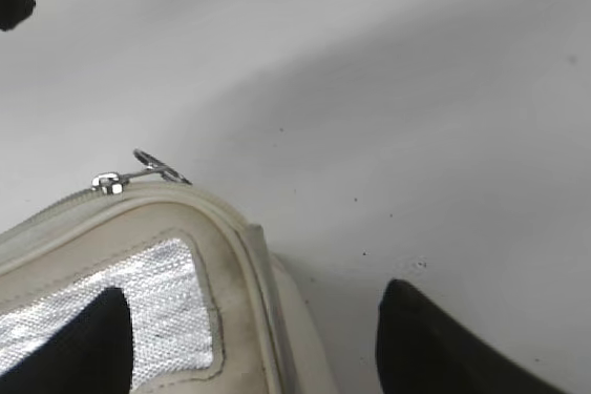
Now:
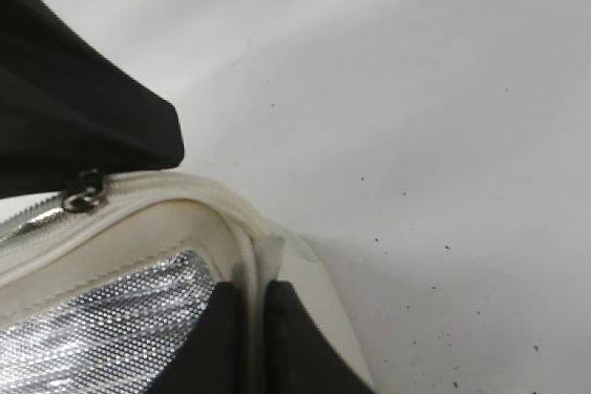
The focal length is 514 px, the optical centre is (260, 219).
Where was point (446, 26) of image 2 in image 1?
[446, 72]
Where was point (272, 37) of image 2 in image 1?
[292, 64]
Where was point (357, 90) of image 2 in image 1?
[364, 119]
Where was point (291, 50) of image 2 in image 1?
[308, 78]
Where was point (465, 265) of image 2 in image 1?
[446, 282]
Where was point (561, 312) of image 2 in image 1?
[525, 330]
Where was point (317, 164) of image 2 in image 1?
[322, 180]
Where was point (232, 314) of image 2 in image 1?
on the gripper
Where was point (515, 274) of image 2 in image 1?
[489, 294]
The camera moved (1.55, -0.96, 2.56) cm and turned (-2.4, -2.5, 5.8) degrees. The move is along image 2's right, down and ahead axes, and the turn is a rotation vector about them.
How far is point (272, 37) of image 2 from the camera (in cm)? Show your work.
Match in image 1: (292, 64)
Lens distortion: small
Without the rotation = (292, 64) rotated by (2.4, 2.5, -5.8) degrees = (298, 36)
Disparity in x = 298 - 272 = 26 px
Pixels from centre = 298 - 260 = 38 px
Depth = (focal length * move right - pixels from centre * move ahead) / disparity = (514 * 1.55 - 38 * 2.56) / 26 = (796.7 - 97.28) / 26 = 699.42 / 26 = 26.9 cm
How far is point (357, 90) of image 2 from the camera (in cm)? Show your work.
Match in image 1: (364, 119)
Lens distortion: small
Without the rotation = (364, 119) rotated by (2.4, 2.5, -5.8) degrees = (377, 84)
Disparity in x = 377 - 357 = 20 px
Pixels from centre = 377 - 260 = 117 px
Depth = (focal length * move right - pixels from centre * move ahead) / disparity = (514 * 1.55 - 117 * 2.56) / 20 = (796.7 - 299.52) / 20 = 497.18 / 20 = 24.9 cm
